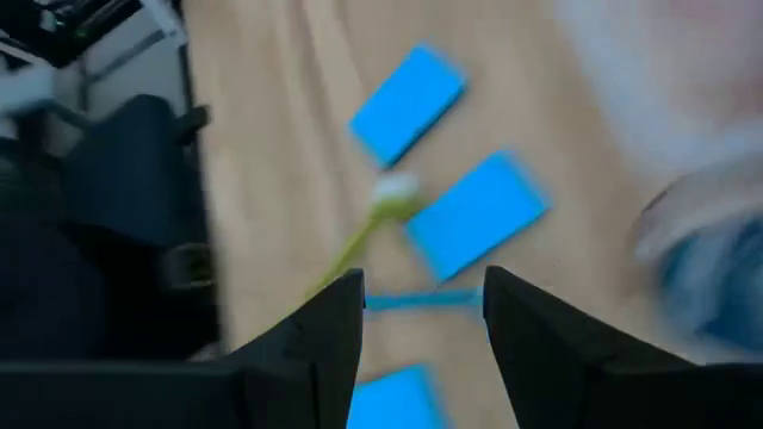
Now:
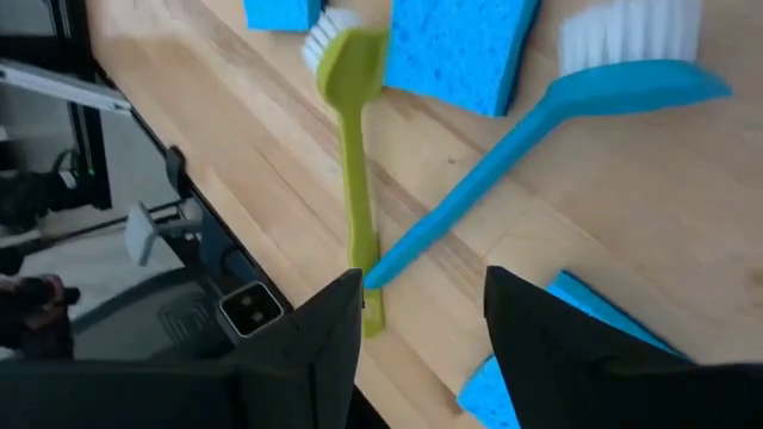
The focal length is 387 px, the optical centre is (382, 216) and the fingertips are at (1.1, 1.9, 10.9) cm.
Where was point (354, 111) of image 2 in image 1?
[380, 224]
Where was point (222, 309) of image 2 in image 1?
[181, 253]
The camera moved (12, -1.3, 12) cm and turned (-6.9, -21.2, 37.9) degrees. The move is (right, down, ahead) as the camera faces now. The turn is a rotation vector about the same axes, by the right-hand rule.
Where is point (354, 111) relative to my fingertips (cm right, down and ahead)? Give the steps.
Match in image 1: (380, 224)
Lens distortion: small
With the camera's turn undone = (380, 224) rotated by (6.9, 21.2, -37.9) degrees = (509, 130)
Shift in x = 509 - 354 = 155 px
Pixels from centre = 509 - 382 = 127 px
Depth = (focal length * move right - pixels from centre * move ahead) / shift = (387 * 12 - 127 * 12) / 155 = (4644 - 1524) / 155 = 3120 / 155 = 20.1 cm
Right of the camera = (x - centre x) * depth / focal length = (354 - 382) * 20.1 / 387 = -1.5 cm
Down from the camera = (y - centre y) * depth / focal length = (111 - 216) * 20.1 / 387 = -5.5 cm
From the fingertips = (right, down, depth) - fingertips = (-1.5, -5.5, 20.1) - (1.1, 1.9, 10.9) = (-2.6, -7.4, 9.2) cm
Is that point where the fingertips would close? no
